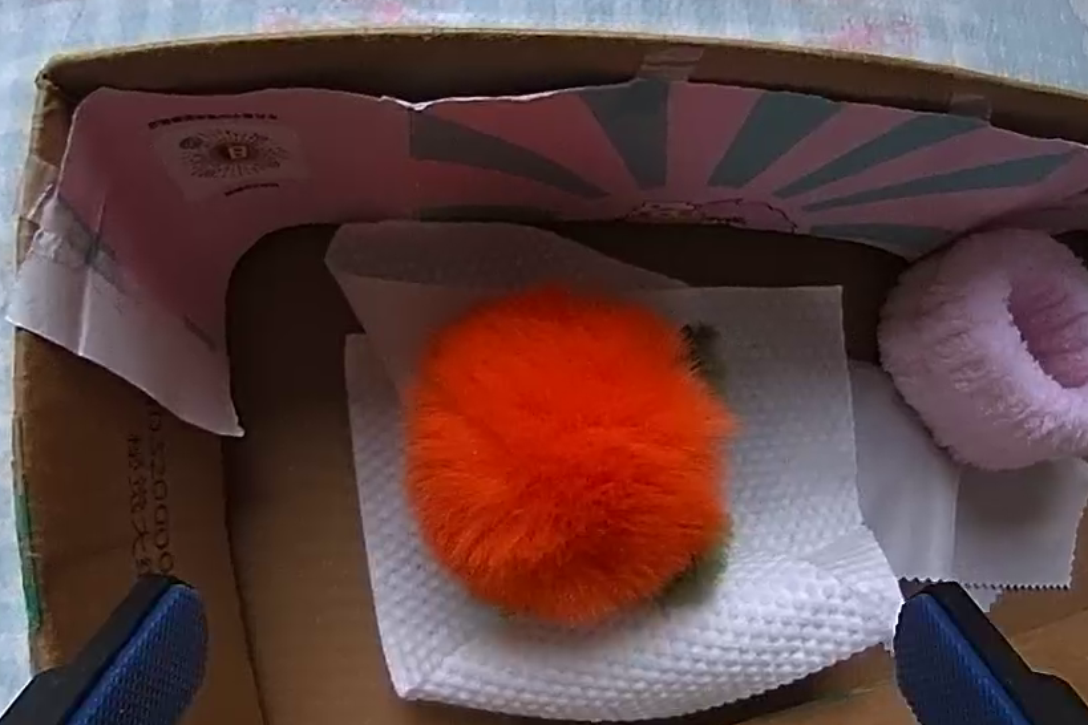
- To bring the lilac plush scrunchie horizontally closer to the fluffy orange pompom, is moving it rightward in the image the wrong way?
- yes
- In the camera image, is it false that the lilac plush scrunchie isn't on the fluffy orange pompom's left?
- no
